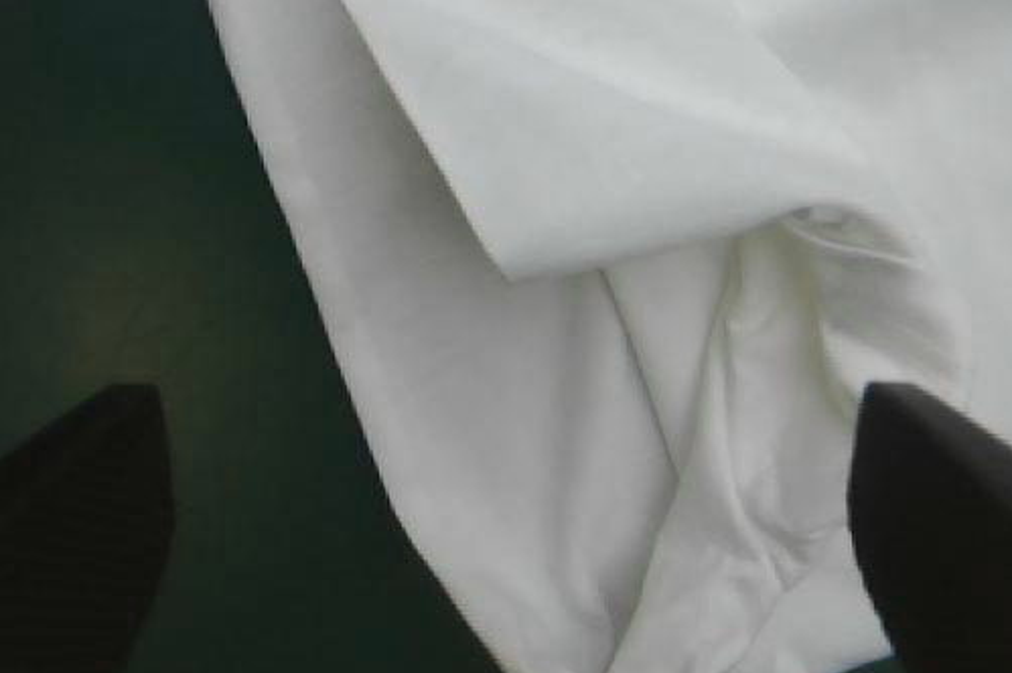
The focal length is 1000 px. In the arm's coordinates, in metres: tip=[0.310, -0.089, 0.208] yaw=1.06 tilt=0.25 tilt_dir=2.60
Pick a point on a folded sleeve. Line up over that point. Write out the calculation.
Folded sleeve: at (579, 98)
Going straight down, the gripper lands at: (510, 288)
Gap right in the image ~ 0.016 m
Gap up in the image ~ 0.040 m
Image right, in the arm's axes = (cos(yaw), sin(yaw)) = (cos(1.06), sin(1.06)) = (0.489, 0.872)
Image up, in the arm's axes = (-sin(yaw), cos(yaw)) = (-0.872, 0.489)
Move = gap right * image right + gap up * image up = 0.016 * (0.489, 0.872) + 0.040 * (-0.872, 0.489) = (-0.027, 0.034) m
New position = tip + move = (0.310, -0.089) + (-0.027, 0.034) = (0.283, -0.055) m
Distance to move = sqrt((-0.027)**2 + 0.034**2) = 0.043 m
Lined up already (within 0.02 m)? 0.043 >= 0.02, so no
